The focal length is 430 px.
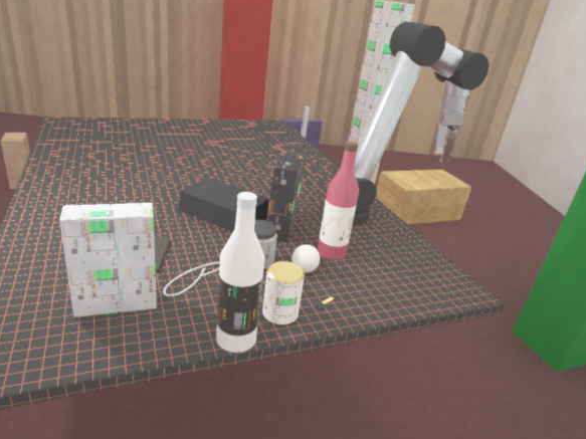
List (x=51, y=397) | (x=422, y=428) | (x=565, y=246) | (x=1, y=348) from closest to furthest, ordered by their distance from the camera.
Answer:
(x=51, y=397)
(x=1, y=348)
(x=422, y=428)
(x=565, y=246)

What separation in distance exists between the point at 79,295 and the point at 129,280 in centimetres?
9.2

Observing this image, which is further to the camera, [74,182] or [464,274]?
[74,182]

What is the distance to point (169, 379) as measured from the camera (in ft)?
5.51

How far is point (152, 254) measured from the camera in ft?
2.67

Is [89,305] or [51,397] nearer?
[51,397]

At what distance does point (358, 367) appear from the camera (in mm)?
1857

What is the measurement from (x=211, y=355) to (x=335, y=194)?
473mm

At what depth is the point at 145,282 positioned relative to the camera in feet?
2.75

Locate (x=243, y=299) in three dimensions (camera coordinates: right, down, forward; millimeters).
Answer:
(-85, 138, 744)

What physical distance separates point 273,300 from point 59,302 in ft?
1.40

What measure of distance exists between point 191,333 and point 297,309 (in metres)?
0.21

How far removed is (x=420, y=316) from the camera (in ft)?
3.14

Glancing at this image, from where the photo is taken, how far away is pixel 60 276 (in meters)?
0.93

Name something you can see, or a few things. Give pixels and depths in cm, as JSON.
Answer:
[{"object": "bottle", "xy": [240, 281], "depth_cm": 72.5}, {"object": "can", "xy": [282, 292], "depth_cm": 83.7}, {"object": "box", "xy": [285, 191], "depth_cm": 110.5}]

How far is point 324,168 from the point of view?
1712mm

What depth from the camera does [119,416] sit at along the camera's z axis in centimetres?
151.3

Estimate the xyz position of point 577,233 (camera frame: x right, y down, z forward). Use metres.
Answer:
(1.196, 0.059, 1.844)
